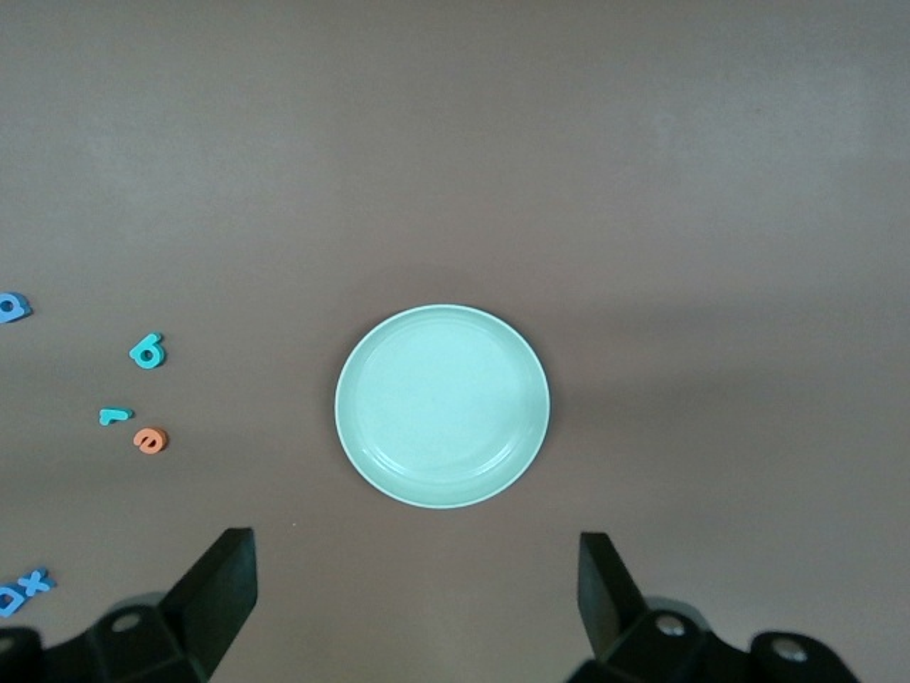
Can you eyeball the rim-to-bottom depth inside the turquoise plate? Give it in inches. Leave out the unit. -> 0.7
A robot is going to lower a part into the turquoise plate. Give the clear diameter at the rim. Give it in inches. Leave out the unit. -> 7.4
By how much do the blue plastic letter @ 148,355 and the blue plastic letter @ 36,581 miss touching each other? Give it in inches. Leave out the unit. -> 9.6
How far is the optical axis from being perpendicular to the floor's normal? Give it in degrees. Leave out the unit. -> 78
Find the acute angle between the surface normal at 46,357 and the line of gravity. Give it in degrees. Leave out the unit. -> 0
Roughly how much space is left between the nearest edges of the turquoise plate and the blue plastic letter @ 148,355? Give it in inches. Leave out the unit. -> 6.3
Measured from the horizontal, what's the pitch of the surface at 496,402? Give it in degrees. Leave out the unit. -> 2
